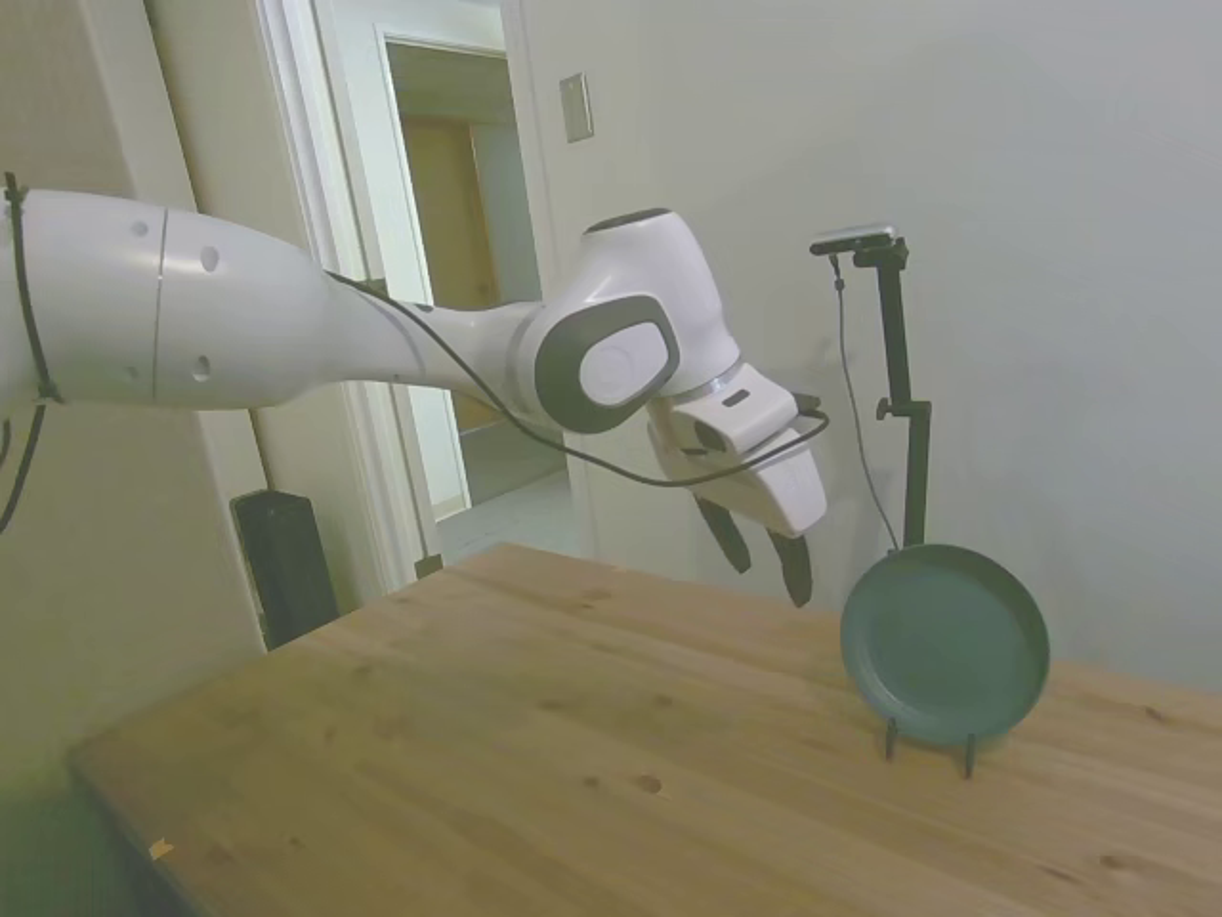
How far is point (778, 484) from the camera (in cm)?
53.9
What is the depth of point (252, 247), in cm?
39.7
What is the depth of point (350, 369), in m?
0.518
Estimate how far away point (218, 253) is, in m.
0.384
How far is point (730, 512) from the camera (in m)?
0.698
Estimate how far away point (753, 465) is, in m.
0.538
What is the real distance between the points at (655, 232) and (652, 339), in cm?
7.7
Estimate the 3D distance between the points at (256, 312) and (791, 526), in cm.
37.9
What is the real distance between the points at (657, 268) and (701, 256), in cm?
4.4
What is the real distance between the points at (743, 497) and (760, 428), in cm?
8.1
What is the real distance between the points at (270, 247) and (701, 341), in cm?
29.3
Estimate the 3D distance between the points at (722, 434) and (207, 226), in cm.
34.2
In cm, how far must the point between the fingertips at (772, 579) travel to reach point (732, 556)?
4.5
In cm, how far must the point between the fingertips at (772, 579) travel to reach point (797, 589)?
5.2
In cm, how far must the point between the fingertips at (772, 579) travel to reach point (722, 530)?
6.3
